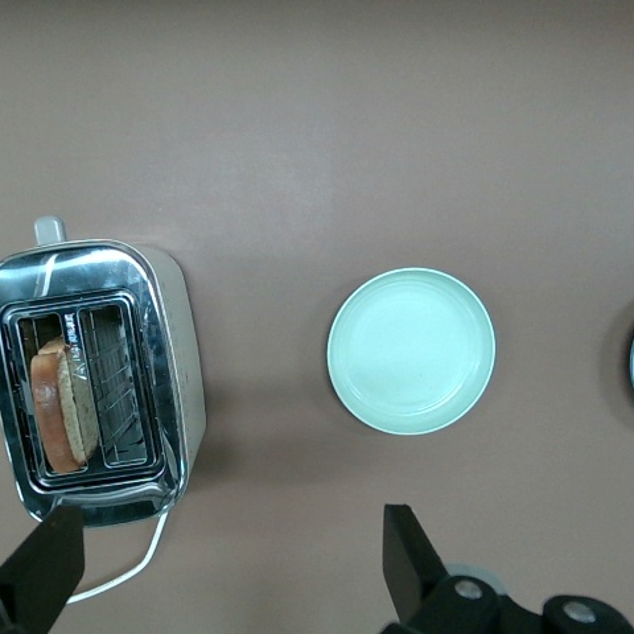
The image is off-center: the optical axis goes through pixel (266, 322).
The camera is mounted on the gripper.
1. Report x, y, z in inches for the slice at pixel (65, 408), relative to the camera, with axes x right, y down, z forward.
(-6.2, 2.7, 15.7)
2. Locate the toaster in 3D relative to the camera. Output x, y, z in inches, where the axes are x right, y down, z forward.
(-5.1, -0.8, 16.6)
